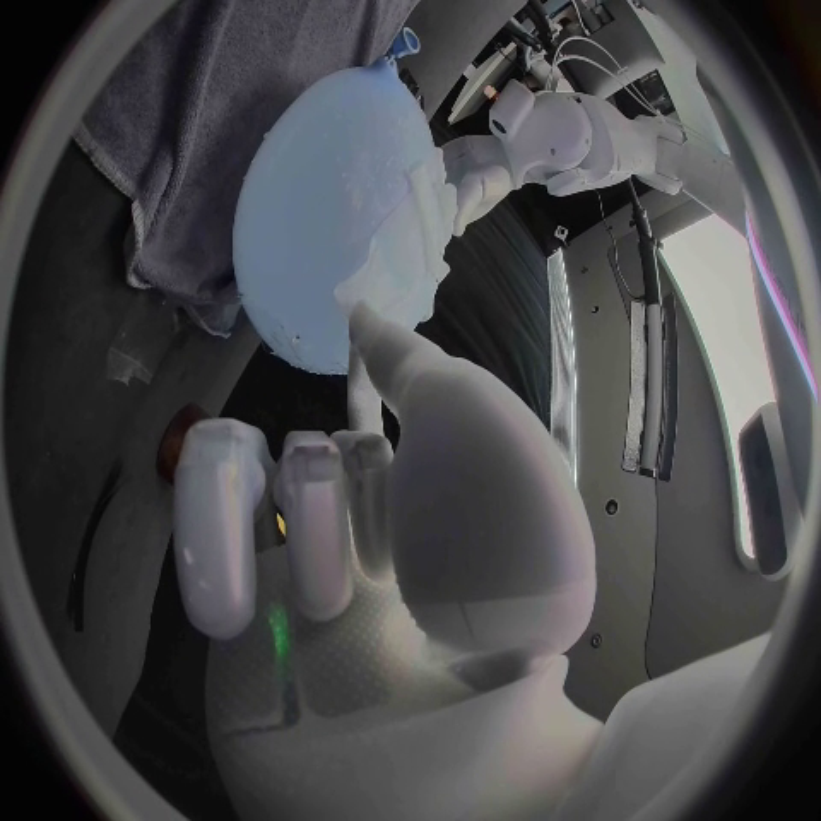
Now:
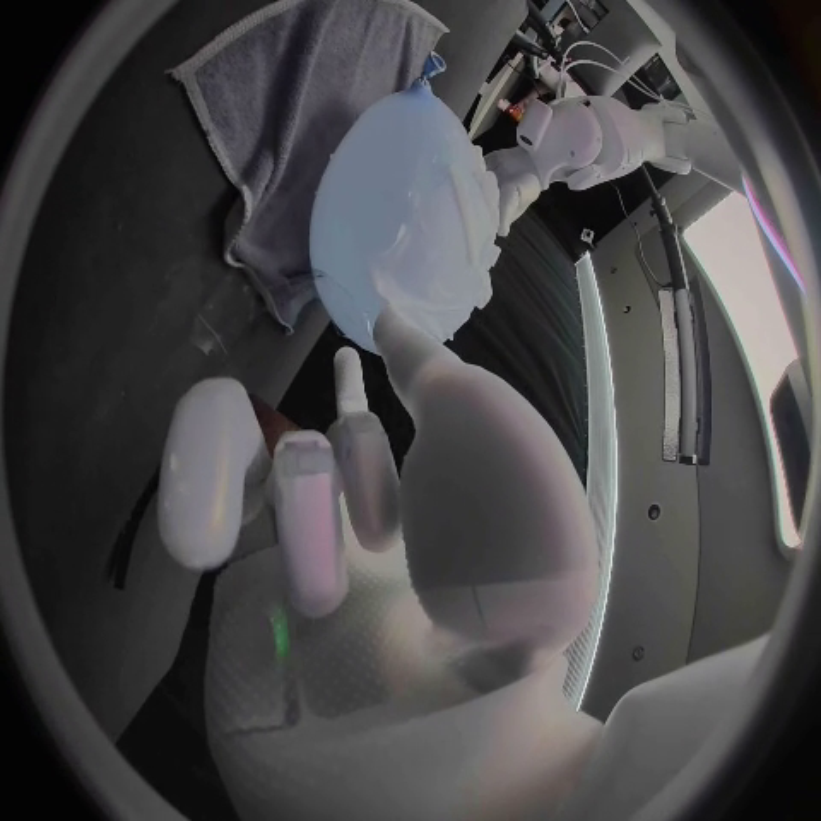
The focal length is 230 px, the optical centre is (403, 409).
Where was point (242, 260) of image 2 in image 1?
[149, 281]
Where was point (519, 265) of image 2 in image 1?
[490, 255]
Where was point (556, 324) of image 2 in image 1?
[524, 317]
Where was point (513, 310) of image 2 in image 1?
[481, 300]
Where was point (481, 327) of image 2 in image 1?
[447, 316]
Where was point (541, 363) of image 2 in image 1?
[506, 355]
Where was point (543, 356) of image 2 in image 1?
[508, 349]
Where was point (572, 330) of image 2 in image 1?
[539, 325]
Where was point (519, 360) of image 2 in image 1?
[484, 351]
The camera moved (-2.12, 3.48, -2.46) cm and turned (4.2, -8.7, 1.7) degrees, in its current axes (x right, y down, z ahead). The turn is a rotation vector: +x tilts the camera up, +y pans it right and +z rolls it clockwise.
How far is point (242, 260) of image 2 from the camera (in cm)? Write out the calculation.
Match in image 1: (149, 281)
Lens distortion: too large to triangulate
Depth: about 12.5 cm
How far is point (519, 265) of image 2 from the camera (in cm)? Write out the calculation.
Match in image 1: (490, 255)
Lens distortion: too large to triangulate
Depth: about 144.6 cm
